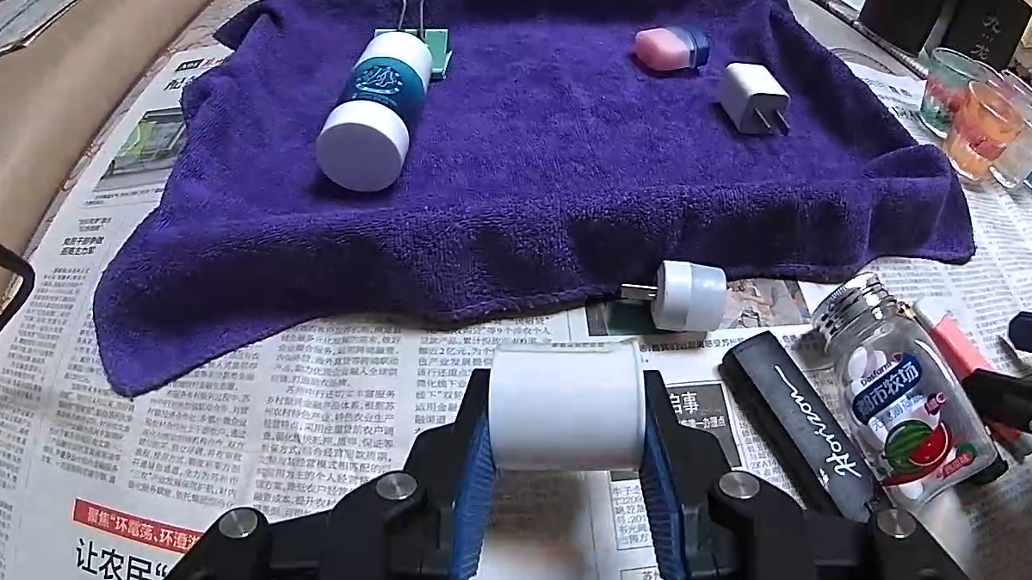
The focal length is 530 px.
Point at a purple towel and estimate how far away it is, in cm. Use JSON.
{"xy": [561, 169], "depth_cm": 21.6}
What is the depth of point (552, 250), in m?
0.160
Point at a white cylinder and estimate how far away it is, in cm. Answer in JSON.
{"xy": [690, 297], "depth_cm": 16.0}
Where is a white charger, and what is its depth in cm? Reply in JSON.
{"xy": [752, 95], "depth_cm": 23.2}
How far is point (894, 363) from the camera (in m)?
0.139
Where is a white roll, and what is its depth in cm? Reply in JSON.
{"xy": [561, 409], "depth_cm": 9.6}
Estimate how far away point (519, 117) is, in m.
0.236
